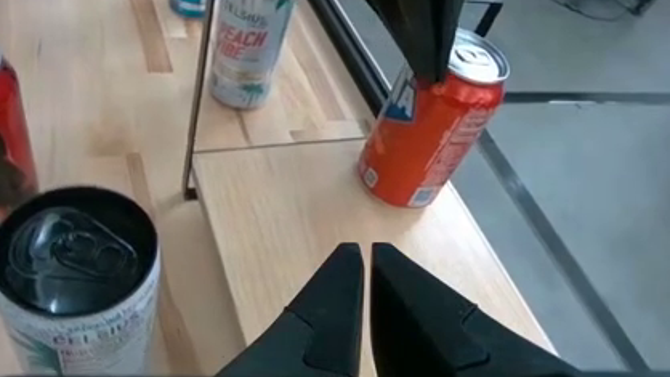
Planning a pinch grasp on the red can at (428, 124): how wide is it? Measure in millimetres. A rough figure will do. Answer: 62
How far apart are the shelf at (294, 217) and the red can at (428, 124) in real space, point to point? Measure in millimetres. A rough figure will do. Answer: 109
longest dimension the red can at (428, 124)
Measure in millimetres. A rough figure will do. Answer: 132
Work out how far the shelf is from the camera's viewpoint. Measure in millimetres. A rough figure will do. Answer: 357
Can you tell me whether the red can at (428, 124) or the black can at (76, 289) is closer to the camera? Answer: black can
